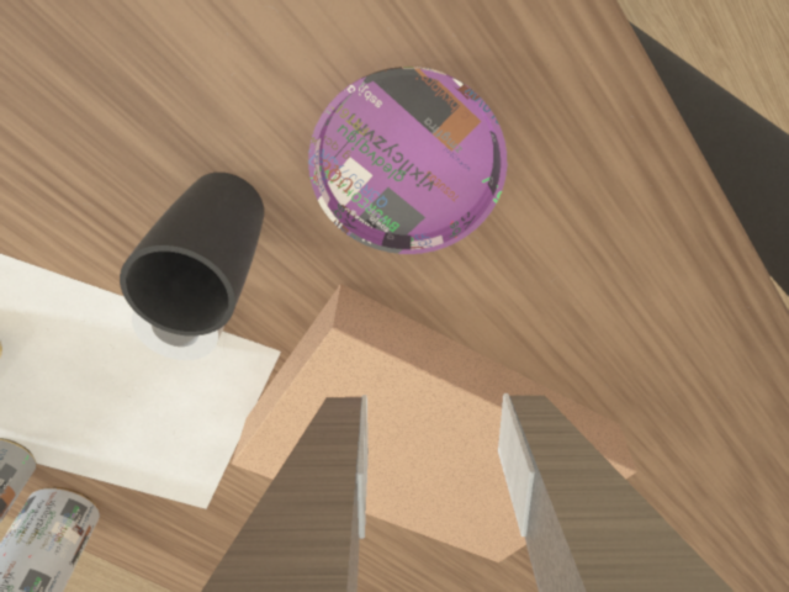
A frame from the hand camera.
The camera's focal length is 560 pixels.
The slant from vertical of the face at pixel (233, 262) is 1 deg.
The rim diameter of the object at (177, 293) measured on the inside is 1.9 inches.
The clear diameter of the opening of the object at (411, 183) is 4.0 inches.
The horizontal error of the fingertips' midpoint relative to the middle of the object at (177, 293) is 5.4 inches.
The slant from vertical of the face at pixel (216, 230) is 2 deg.
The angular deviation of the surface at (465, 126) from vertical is 90 deg.
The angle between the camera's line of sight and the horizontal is 53 deg.
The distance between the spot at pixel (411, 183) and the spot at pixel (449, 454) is 7.9 inches.
